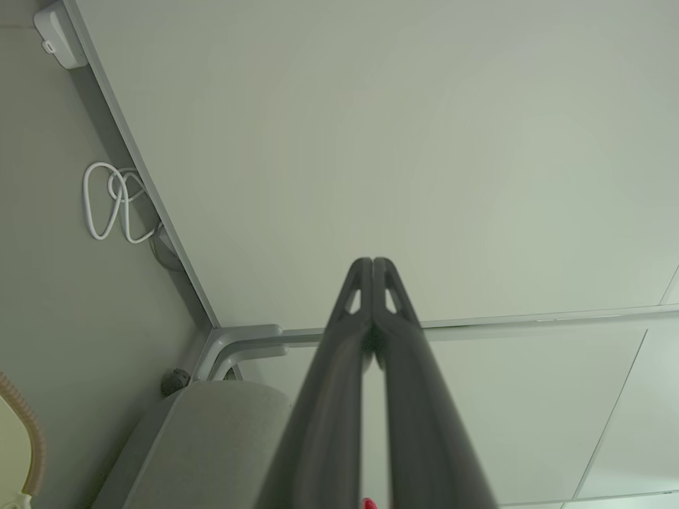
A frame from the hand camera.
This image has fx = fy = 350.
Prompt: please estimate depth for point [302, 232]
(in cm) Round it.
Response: 77

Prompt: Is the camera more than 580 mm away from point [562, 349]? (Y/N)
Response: Y.

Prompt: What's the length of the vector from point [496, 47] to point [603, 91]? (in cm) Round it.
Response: 22

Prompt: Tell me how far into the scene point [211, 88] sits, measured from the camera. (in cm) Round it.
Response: 62

